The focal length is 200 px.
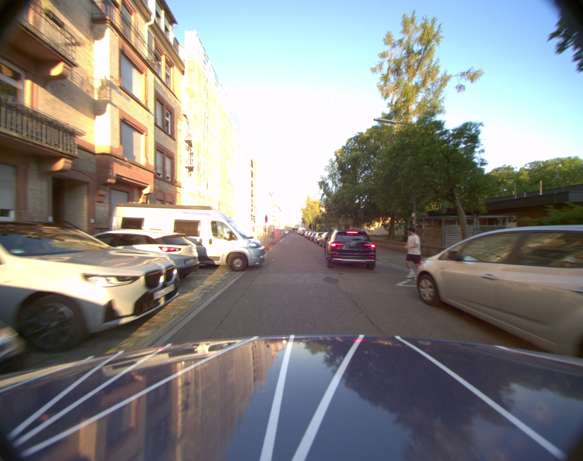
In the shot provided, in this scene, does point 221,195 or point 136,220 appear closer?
point 136,220

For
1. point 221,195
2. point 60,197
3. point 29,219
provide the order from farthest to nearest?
1. point 221,195
2. point 60,197
3. point 29,219

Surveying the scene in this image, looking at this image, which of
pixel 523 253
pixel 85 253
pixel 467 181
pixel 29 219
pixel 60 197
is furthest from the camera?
pixel 467 181

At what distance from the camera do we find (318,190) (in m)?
41.5

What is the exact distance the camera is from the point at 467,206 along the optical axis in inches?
523

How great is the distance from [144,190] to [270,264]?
27.8ft

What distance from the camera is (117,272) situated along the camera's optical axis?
3146 millimetres

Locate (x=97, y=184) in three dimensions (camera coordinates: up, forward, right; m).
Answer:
(2.18, 9.17, -8.74)

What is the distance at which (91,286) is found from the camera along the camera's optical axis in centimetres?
265

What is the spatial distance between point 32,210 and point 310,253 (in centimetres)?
1286

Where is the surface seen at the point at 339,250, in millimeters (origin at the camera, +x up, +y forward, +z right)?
(-648, 7475, 1721)

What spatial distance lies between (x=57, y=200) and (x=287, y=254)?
11683 millimetres

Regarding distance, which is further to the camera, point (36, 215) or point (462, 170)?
point (462, 170)

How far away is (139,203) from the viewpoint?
1174 centimetres

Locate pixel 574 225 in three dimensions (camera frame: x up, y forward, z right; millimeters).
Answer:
(204, 5700, 7843)

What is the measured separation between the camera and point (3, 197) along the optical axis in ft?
21.2

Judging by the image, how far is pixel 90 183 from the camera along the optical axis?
908 cm

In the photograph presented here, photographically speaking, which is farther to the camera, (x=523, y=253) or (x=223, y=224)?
(x=223, y=224)

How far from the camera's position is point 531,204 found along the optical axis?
14.7 meters

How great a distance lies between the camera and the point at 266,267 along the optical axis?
950 cm

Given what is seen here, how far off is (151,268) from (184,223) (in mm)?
4476

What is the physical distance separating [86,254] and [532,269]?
23.1 ft

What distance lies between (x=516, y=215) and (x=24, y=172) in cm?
2883
